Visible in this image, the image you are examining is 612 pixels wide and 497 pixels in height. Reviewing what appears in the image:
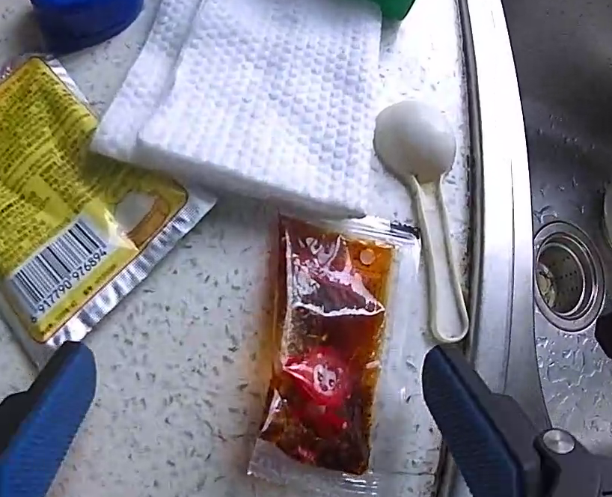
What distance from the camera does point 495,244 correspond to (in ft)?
0.483

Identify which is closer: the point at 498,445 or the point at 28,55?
the point at 498,445

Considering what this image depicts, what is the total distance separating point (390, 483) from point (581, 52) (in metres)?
0.388

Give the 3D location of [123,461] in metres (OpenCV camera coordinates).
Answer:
(-0.049, 0.061, 0.111)

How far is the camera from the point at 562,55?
33.9 cm

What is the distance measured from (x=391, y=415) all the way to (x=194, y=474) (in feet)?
0.194

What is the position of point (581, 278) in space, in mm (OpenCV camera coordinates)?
(275, 34, 396)

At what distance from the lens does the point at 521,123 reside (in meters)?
0.166

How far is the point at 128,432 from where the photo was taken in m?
0.114

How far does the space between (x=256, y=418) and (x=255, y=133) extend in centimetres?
8.4

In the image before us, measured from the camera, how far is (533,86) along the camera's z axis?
381 mm

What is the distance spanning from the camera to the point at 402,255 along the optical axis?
0.471 ft

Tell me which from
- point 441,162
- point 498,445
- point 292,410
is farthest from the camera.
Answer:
point 441,162

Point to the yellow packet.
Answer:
[40, 195]

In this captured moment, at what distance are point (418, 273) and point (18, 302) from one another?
4.80 inches

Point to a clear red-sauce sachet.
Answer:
(327, 345)

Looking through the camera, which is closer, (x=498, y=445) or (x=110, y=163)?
(x=498, y=445)

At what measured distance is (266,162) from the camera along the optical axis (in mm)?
133

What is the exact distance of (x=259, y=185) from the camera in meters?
0.131
